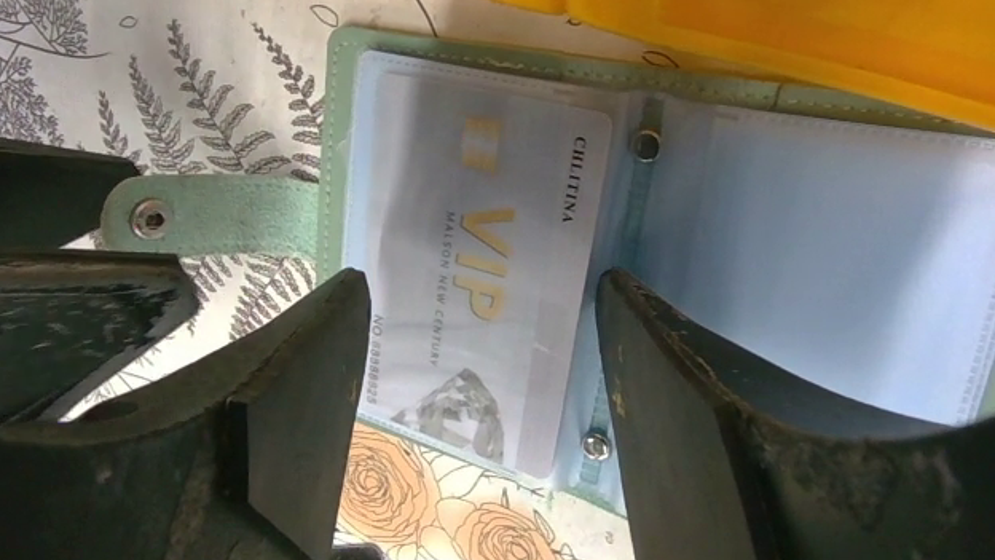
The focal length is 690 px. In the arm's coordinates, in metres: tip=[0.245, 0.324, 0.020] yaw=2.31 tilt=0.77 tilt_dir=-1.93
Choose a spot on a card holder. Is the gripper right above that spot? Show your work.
Card holder: at (734, 160)
Spot straight below the gripper: (487, 279)
Offset right in the picture ≈ 0.049 m
Offset up in the picture ≈ 0.028 m
Picture right, in the arm's axes = (cos(yaw), sin(yaw)) = (cos(2.31), sin(2.31)) = (-0.674, 0.739)
Picture up, in the arm's axes = (-sin(yaw), cos(yaw)) = (-0.739, -0.674)
Move = offset right · picture right + offset up · picture up = 0.049 · (-0.674, 0.739) + 0.028 · (-0.739, -0.674) = (-0.054, 0.017) m
Goal = tip + move = (0.245, 0.324) + (-0.054, 0.017) = (0.191, 0.341) m
Length of the move = √((-0.054)² + 0.017²) = 0.057 m
Lined up (within 0.02 m)? 0.057 ≥ 0.02, so no
